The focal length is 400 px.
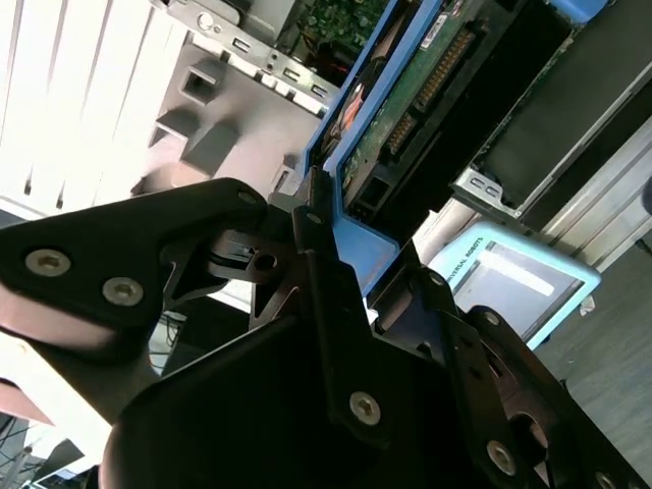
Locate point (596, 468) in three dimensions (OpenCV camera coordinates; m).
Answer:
(0.056, 0.047, 0.082)

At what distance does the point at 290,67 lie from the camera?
27.6 cm

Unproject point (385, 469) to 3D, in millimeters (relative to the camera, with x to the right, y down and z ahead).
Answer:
(10, 36, 64)

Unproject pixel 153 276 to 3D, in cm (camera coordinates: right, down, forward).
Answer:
(-3.1, 0.6, 7.3)

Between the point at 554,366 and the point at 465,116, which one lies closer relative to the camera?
the point at 465,116

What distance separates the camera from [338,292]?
0.088 meters

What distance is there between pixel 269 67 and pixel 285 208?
0.189m

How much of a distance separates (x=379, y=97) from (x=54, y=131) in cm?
47.6

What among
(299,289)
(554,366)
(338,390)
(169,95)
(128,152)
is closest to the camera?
(338,390)

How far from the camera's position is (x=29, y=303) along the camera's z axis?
6.1 centimetres

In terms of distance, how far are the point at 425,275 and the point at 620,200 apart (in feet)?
1.716

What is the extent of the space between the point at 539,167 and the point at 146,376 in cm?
35.5

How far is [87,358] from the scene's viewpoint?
2.57 inches

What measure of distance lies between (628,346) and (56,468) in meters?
2.665

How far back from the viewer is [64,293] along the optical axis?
0.206ft

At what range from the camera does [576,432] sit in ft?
0.292

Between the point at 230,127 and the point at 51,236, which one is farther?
the point at 230,127

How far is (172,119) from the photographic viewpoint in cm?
43.9

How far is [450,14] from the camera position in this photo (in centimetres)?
11.9

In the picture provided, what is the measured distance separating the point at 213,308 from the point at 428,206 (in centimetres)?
142.2

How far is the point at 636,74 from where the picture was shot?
283mm

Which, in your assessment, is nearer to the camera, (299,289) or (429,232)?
(299,289)

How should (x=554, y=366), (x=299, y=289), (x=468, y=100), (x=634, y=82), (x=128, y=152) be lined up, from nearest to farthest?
1. (x=299, y=289)
2. (x=468, y=100)
3. (x=634, y=82)
4. (x=128, y=152)
5. (x=554, y=366)
